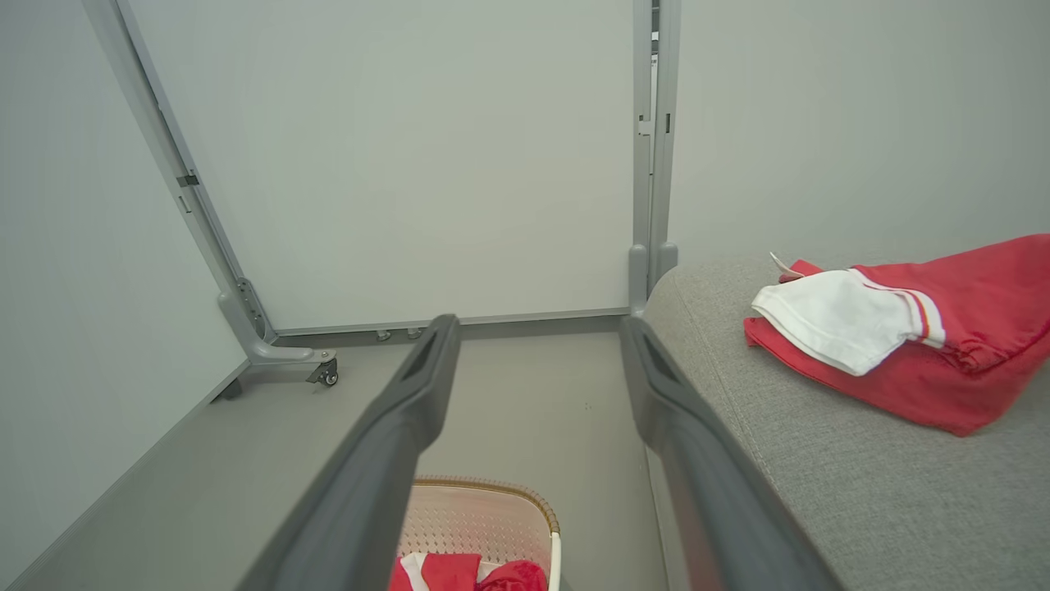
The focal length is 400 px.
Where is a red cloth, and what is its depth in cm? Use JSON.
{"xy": [949, 387], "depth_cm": 23.7}
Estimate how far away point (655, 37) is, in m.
0.720
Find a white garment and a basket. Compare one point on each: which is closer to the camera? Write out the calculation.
White garment: pixel (847, 318), depth: about 29.9 cm
Basket: pixel (472, 515), depth: about 51.2 cm
Compare the depths: 29.9 < 51.2
Closer: white garment
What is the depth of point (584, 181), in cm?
84.4
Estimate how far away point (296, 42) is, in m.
0.755
